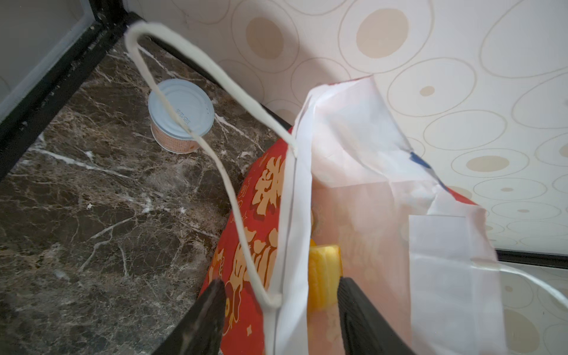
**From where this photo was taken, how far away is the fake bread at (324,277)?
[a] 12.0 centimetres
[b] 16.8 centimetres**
b

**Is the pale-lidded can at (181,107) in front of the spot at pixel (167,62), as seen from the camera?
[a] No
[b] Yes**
b

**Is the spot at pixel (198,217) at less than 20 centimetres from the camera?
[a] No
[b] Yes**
a

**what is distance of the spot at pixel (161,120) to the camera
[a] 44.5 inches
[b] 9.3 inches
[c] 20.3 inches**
b

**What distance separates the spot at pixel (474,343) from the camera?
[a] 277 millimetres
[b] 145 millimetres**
b

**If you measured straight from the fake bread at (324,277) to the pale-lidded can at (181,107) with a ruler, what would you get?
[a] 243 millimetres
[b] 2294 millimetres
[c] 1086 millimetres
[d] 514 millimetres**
a

